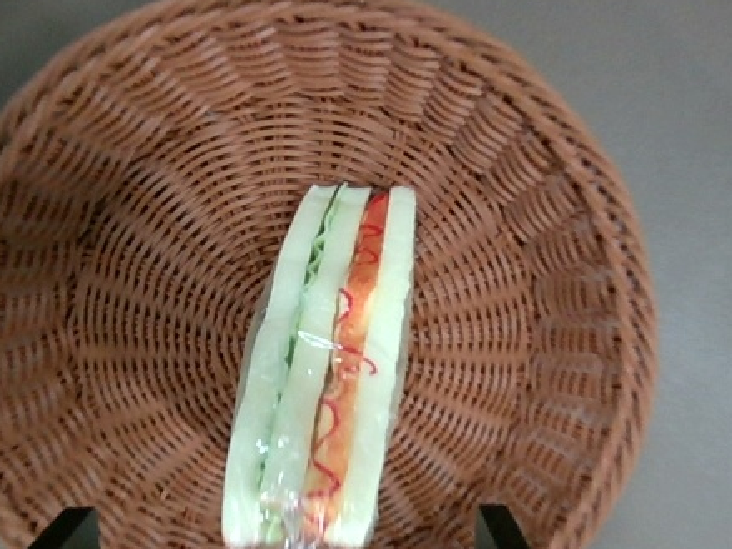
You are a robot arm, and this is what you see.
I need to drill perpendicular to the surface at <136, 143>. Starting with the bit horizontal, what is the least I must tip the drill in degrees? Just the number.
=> 33
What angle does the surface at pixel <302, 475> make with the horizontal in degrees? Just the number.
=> 41
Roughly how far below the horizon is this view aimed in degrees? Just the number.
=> 83
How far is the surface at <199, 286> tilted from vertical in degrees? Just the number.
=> 88
